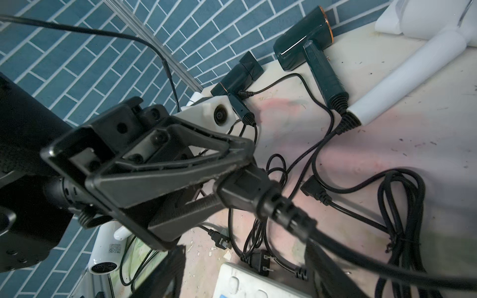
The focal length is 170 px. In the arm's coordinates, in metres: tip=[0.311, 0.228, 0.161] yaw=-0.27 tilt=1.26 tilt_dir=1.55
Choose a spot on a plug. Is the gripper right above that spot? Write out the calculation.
Plug: at (312, 187)
Spot straight below the gripper: (321, 279)
Offset right in the image ≈ 0.020 m (measured in the arm's xy plane; from this camera angle, the point appears left of the landing spot)
Offset up in the image ≈ 0.092 m
Image right, in the arm's axes = (cos(yaw), sin(yaw)) = (cos(-0.27), sin(-0.27)) = (0.964, -0.267)
Image up, in the arm's axes = (-sin(yaw), cos(yaw)) = (0.267, 0.964)
Move = offset right × image right + offset up × image up = 0.020 × (0.964, -0.267) + 0.092 × (0.267, 0.964) = (0.044, 0.083) m
New position = tip + move = (0.311, 0.228) + (0.044, 0.083) = (0.355, 0.311) m
Length of the move = √(0.044² + 0.083²) = 0.094 m
Lined up (within 0.02 m)? 0.094 ≥ 0.02, so no
